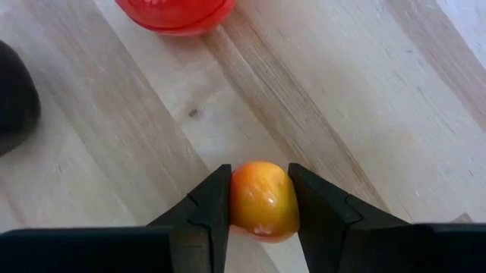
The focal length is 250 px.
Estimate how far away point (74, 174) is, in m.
0.12
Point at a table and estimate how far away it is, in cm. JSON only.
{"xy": [114, 144], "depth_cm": 11.9}
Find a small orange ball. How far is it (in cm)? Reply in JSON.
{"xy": [263, 199], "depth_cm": 8.4}
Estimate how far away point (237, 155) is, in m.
0.12
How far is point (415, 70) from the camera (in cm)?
11.2
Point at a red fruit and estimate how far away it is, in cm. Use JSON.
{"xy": [175, 14], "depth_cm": 8.5}
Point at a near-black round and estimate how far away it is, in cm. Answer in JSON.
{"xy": [15, 95], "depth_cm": 9.5}
